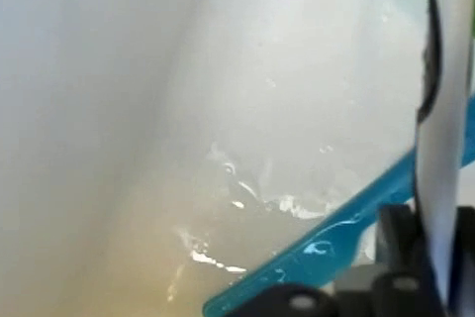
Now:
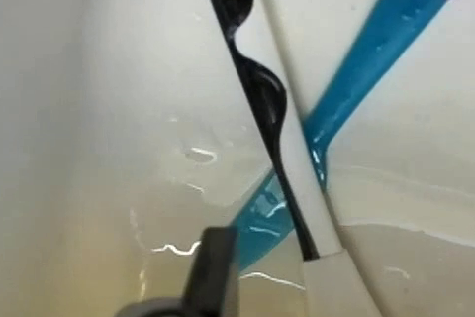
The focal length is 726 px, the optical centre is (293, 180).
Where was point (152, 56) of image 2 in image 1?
[228, 91]
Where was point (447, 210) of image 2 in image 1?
hidden
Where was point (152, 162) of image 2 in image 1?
[206, 186]
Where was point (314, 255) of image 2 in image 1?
hidden
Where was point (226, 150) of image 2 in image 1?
[276, 191]
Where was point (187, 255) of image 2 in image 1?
[218, 278]
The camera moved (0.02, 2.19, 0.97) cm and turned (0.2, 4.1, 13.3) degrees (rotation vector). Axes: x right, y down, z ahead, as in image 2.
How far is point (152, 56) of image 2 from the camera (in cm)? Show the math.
In image 1: (228, 91)
Lens distortion: small
Without the rotation = (228, 91) rotated by (-0.2, -4.1, -13.3) degrees = (157, 116)
Shift in y = 116 - 56 = 60 px
Pixels from centre = 116 - 180 = -64 px
Depth = (focal length · move down - pixels from centre · move ahead) / shift = (726 · 2.19 - (-64) · 0.97) / 60 = (1589.94 - (-62.08)) / 60 = 1652.02 / 60 = 27.5 cm
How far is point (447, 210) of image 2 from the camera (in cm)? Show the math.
In image 1: hidden, so can't triangulate
Depth ≈ 29.7 cm
